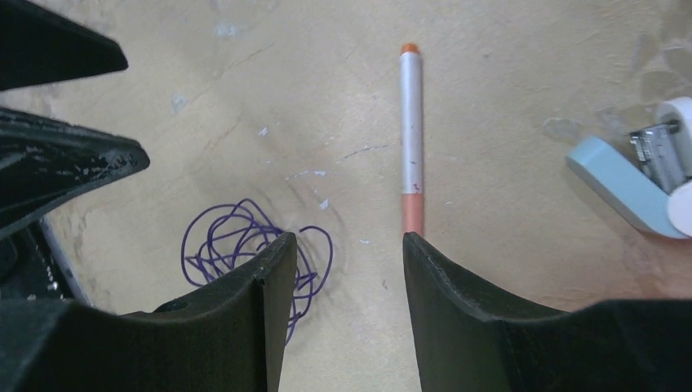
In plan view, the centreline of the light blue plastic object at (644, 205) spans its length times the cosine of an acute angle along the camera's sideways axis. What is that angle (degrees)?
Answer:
about 48°
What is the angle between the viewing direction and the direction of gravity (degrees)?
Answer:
about 19°
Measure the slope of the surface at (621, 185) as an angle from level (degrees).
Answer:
about 9°
